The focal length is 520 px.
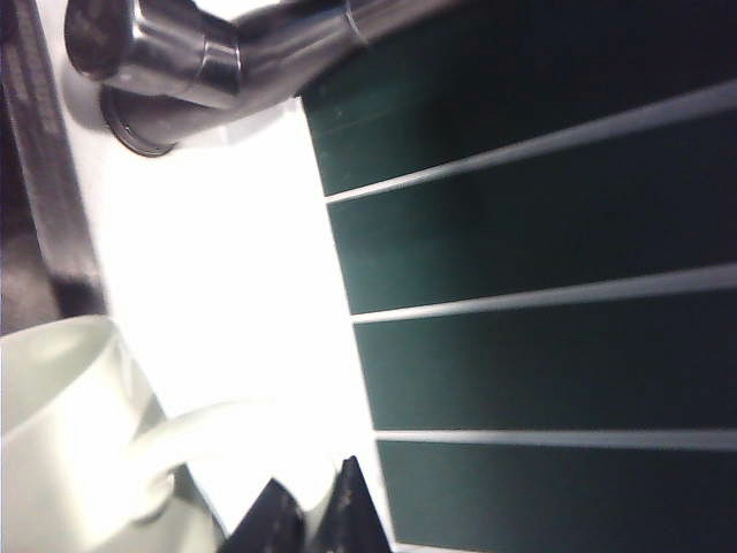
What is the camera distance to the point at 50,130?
0.773 feet

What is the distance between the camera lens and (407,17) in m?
0.210

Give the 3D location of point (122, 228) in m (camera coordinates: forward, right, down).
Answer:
(0.269, -0.129, -0.024)

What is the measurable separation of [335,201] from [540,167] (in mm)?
124

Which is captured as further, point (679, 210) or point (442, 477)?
point (442, 477)

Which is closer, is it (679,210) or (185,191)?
(679,210)

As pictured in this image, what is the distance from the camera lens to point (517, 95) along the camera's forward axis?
0.871 ft

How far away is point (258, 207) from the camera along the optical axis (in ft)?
1.118

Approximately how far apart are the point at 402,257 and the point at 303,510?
23.1cm

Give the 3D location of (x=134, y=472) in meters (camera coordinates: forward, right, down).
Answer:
(0.093, -0.042, 0.035)

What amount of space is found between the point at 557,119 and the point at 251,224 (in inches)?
7.73

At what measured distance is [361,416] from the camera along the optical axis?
1.109ft

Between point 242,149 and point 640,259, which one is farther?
point 242,149

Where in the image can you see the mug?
(58,427)

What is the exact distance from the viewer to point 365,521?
8.0 centimetres

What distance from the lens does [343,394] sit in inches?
13.13

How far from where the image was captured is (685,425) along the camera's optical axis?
0.849 feet

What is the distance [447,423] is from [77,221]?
225 mm
